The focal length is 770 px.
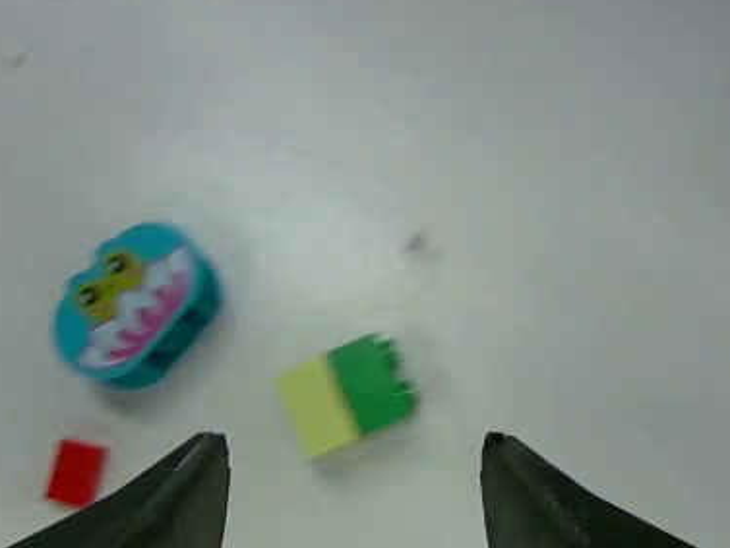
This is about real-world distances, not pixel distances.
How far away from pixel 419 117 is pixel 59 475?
0.651 feet

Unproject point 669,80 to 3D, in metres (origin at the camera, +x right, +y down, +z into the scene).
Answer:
(0.123, -0.078, 0.317)

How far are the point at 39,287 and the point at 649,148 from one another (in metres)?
0.250

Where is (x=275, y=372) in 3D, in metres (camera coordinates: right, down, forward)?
(-0.034, 0.038, 0.292)

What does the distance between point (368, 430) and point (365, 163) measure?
11.3 centimetres

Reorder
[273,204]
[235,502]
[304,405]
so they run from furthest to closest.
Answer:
[273,204] > [235,502] > [304,405]

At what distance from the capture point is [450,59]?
12.73 inches

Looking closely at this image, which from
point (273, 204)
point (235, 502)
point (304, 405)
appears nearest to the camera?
point (304, 405)

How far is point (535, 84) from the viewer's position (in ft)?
1.046

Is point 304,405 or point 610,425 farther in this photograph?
point 610,425

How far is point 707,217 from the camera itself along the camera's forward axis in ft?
0.988

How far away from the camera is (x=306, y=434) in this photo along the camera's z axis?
0.838 feet

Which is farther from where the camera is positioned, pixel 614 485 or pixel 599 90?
pixel 599 90

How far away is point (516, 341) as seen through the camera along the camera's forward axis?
0.291 m

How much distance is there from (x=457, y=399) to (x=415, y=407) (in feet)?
0.054

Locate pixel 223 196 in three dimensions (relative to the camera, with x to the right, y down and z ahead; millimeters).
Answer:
(-57, -31, 311)

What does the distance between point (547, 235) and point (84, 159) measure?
0.191m

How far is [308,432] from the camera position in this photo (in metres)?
0.256

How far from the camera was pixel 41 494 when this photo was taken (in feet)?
0.928

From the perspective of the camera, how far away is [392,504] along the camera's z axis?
0.277 m

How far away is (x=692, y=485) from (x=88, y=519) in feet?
0.791

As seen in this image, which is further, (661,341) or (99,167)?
(99,167)

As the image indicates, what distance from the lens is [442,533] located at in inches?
10.78
